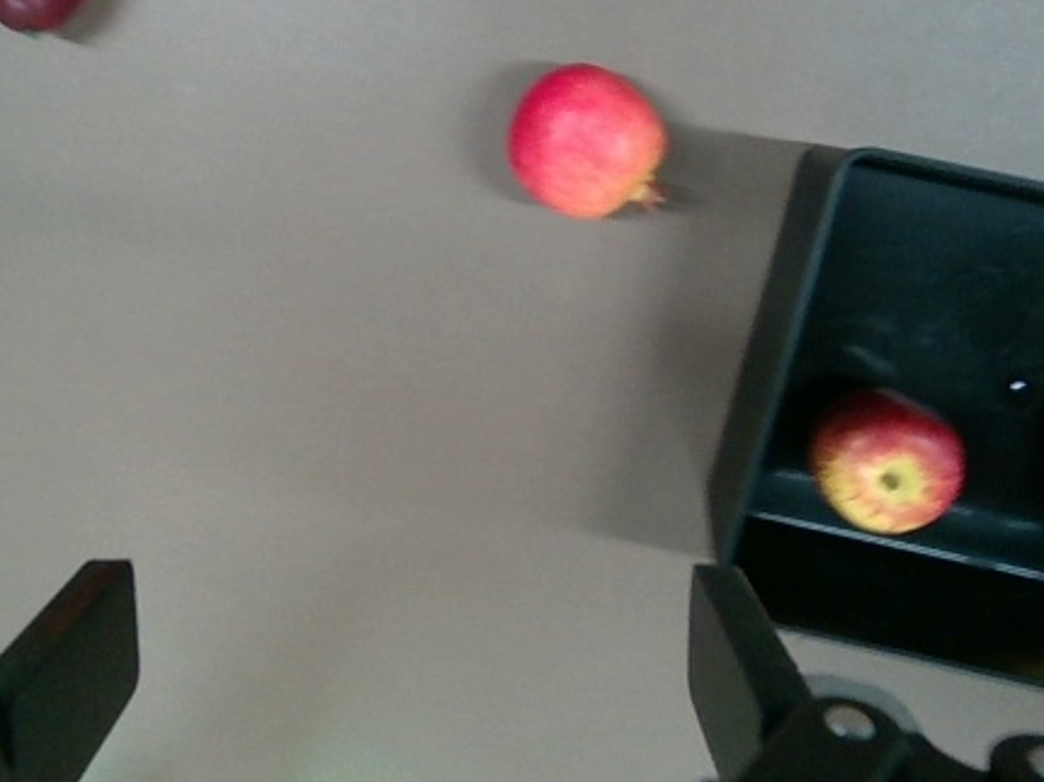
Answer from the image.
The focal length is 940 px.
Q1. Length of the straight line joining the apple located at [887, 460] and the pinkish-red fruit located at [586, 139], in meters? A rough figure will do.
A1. 0.23m.

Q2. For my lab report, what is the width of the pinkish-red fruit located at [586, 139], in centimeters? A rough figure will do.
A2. 8cm.

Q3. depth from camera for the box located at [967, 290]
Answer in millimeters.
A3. 519mm.

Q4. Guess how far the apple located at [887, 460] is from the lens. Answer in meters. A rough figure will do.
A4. 0.48m.

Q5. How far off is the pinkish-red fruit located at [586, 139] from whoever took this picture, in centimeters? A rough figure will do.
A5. 45cm.

